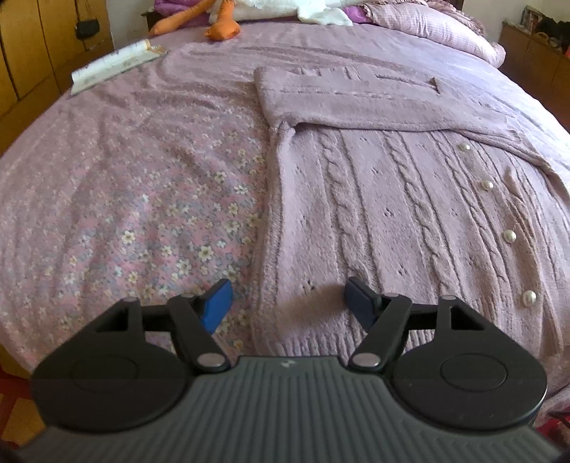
farther target (the surface at <431, 112>, the bed located at <125, 171>):
The surface at <431, 112>.
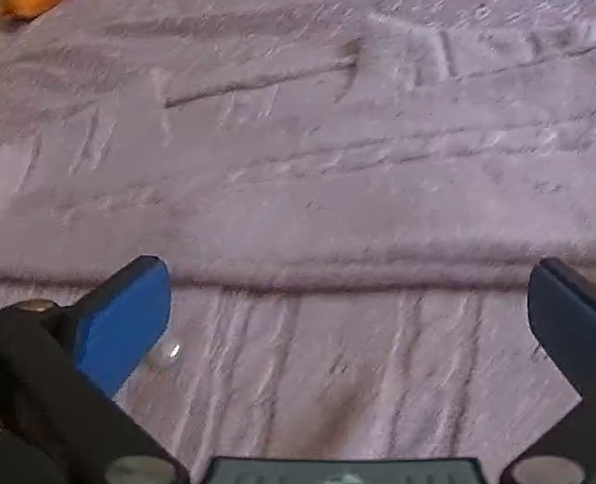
farther target (the surface at <33, 78>, the pale pink knitted garment located at <441, 165>):
The surface at <33, 78>.
